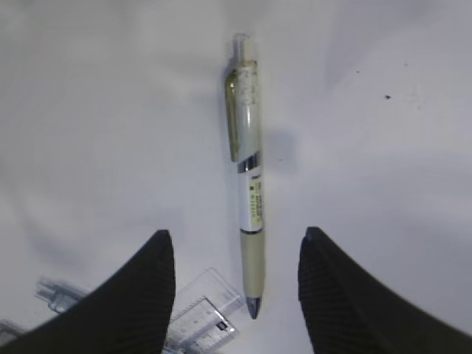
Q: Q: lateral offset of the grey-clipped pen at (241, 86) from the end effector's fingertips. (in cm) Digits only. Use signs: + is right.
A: +0.5
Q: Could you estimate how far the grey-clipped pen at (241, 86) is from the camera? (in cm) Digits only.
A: 16.6
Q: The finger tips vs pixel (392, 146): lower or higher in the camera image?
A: lower
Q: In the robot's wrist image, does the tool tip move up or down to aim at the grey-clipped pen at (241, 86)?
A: up
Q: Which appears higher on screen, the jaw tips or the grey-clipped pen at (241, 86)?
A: the grey-clipped pen at (241, 86)
